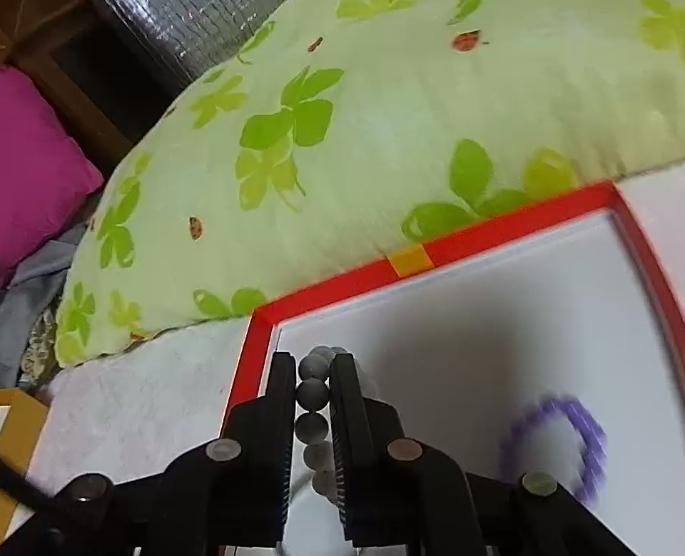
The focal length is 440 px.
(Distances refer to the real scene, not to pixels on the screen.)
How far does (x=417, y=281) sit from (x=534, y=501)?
0.730 feet

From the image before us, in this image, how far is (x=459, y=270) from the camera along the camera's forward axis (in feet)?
0.89

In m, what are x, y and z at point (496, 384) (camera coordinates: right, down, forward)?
(0.080, 0.056, 0.213)

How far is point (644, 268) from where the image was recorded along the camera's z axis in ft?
0.63

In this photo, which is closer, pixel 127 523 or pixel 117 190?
pixel 127 523

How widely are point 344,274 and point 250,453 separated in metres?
0.22

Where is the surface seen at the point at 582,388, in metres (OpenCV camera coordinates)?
(0.117, 0.055, 0.185)

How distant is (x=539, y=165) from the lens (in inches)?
9.45

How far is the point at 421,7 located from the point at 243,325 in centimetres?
31.2

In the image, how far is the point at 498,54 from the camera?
0.22 metres

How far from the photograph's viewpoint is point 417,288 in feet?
0.92

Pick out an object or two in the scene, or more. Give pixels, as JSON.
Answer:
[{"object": "grey bead bracelet", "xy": [317, 415]}]

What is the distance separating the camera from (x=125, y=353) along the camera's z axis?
0.47 metres

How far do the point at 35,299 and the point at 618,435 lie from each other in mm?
779

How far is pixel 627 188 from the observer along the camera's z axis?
0.782 ft

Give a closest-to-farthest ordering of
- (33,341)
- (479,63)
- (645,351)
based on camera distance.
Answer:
1. (645,351)
2. (479,63)
3. (33,341)

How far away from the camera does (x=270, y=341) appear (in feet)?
1.07

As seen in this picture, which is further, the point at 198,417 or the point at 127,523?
the point at 198,417
